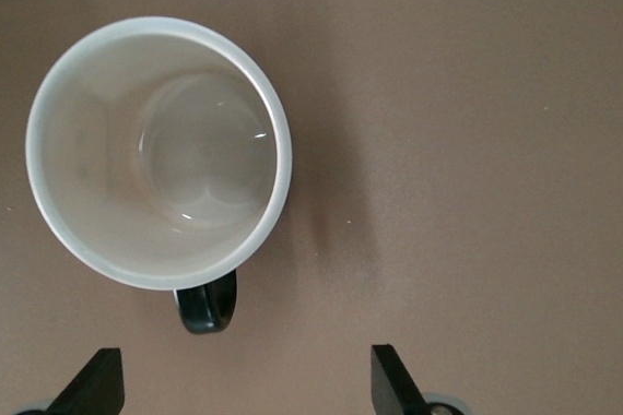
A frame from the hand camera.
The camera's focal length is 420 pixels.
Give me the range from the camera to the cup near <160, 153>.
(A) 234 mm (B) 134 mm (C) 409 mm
(A)
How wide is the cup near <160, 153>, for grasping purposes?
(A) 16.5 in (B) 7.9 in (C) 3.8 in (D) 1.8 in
(C)
